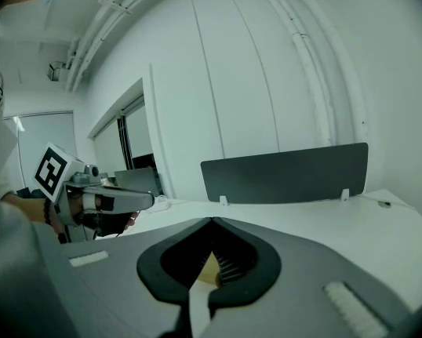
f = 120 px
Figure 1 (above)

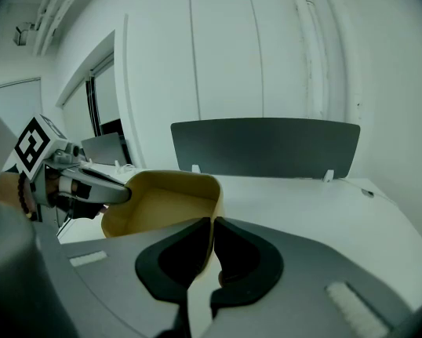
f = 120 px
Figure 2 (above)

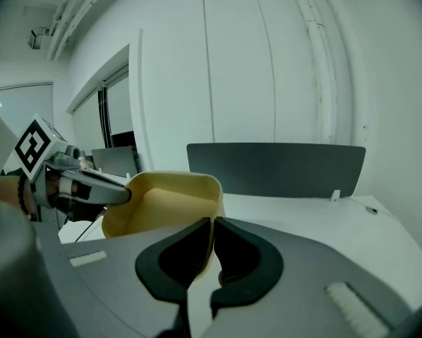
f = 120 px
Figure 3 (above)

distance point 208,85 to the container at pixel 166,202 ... 22.6 in
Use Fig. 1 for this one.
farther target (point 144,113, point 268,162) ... point 144,113
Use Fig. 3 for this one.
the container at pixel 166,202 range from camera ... 6.9 in
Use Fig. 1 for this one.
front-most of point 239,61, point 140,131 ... point 239,61
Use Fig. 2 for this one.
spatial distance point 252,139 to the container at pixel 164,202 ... 14.6 in
